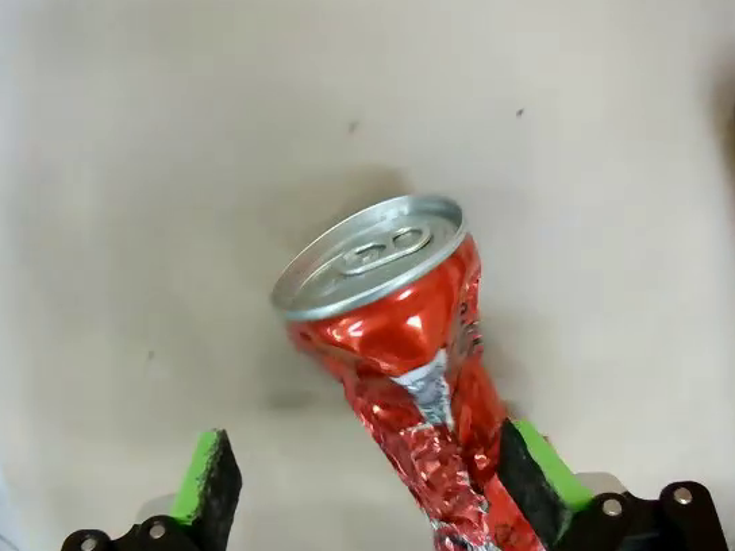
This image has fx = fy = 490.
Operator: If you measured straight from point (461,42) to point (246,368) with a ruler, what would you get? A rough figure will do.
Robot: It comes to 123 millimetres.
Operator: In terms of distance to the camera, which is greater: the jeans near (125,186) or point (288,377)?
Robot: I can't see the jeans here.
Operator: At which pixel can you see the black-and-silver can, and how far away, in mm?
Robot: I can't tell, because I don't see any black-and-silver can.
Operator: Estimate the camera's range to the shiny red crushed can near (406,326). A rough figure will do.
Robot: I'd estimate 109 millimetres.
